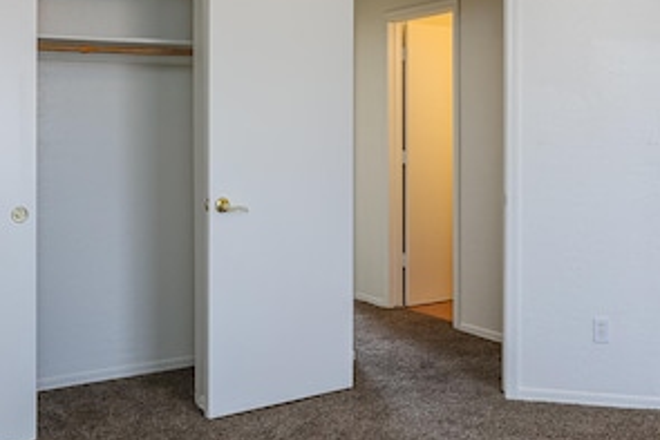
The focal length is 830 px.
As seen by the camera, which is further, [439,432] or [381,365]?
[381,365]

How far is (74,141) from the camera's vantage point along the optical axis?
4.03 m

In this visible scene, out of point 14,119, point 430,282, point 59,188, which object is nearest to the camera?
point 14,119

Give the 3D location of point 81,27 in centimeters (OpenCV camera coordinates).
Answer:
(-118, -92, 397)

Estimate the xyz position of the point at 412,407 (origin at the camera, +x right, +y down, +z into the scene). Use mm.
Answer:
(368, 816, 3720)

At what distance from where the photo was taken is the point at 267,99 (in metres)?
3.63

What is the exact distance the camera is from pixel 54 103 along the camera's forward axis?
398cm

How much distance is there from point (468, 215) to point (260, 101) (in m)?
1.93

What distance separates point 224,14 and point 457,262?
2391 mm

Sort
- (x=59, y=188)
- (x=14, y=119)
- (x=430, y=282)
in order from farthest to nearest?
(x=430, y=282)
(x=59, y=188)
(x=14, y=119)

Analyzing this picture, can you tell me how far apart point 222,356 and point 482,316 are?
1989 millimetres

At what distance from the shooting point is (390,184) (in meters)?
5.70

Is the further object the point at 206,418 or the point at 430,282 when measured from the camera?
the point at 430,282

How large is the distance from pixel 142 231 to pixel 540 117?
6.67 ft

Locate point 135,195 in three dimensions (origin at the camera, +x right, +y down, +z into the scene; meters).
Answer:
(-0.96, -0.13, 4.19)

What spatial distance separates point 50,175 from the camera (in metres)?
4.01

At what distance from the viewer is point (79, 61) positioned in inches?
157

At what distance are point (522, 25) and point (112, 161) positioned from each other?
208 cm

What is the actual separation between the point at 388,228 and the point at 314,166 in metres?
2.02

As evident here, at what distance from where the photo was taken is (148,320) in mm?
4307

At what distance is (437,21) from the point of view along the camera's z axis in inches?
225

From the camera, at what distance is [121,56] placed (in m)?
4.07

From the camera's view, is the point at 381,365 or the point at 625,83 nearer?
the point at 625,83
